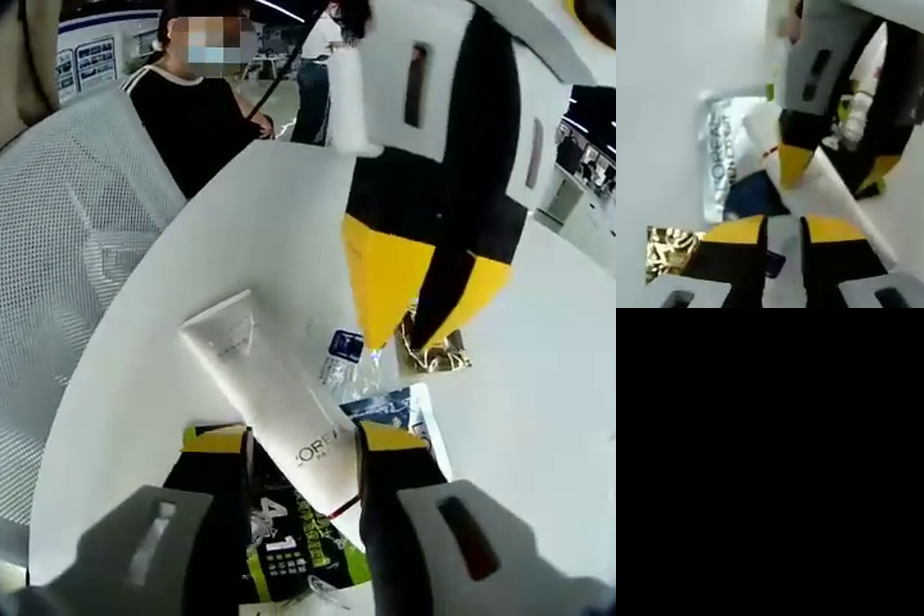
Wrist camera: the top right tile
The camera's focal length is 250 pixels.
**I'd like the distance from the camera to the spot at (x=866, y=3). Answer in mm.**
58 mm

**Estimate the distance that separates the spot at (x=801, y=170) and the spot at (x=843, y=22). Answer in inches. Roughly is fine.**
4 in

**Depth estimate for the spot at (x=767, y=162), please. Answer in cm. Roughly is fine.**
20 cm

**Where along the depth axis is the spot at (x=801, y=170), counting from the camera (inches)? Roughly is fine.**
6 in

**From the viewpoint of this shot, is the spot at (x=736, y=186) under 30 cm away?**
yes

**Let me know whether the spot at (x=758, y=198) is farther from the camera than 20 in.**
no

